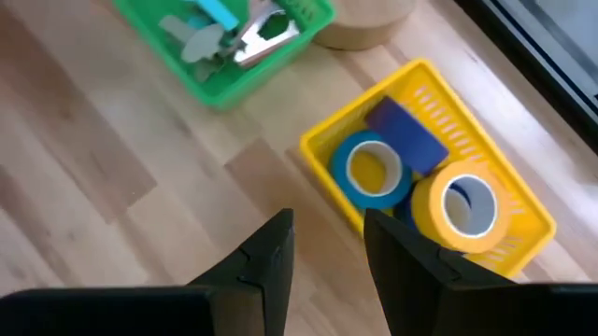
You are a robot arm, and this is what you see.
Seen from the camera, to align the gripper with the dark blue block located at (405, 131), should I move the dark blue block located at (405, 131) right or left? left
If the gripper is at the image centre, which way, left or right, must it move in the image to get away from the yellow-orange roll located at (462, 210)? left
